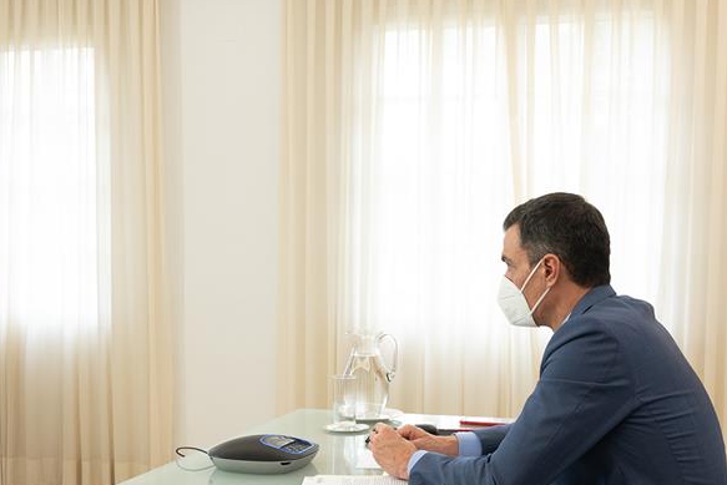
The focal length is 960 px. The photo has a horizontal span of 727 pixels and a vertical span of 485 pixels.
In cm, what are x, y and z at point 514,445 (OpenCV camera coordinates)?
(28, 38, 176)

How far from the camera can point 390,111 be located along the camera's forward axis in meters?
4.28

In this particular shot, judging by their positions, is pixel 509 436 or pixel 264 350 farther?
pixel 264 350

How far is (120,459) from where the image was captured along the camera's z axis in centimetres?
459

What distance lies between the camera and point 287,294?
4377 mm

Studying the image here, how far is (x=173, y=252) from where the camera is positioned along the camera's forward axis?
464cm

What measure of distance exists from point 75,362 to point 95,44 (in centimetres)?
150

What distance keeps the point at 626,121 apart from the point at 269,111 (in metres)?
1.61

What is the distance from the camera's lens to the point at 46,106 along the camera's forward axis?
473 cm

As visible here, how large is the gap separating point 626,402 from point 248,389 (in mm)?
2947

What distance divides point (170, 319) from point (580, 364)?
10.2 ft

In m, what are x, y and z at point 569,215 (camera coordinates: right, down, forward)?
(0.44, -0.06, 2.06)

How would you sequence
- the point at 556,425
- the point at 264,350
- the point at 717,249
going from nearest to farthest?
the point at 556,425 < the point at 717,249 < the point at 264,350

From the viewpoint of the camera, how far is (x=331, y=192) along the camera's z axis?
432 cm

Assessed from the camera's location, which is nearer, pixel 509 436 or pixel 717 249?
pixel 509 436

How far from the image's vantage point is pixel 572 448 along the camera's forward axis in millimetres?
1756

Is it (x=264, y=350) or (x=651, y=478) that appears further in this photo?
(x=264, y=350)

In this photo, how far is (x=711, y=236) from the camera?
3.83 metres

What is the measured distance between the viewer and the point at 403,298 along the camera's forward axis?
4.23 metres

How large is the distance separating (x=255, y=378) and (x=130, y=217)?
3.11 feet

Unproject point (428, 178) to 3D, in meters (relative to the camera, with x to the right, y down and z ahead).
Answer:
(0.28, -0.27, 4.18)

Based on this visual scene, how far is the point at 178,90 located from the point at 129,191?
1.73 feet

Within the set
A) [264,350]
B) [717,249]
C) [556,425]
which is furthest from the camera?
[264,350]
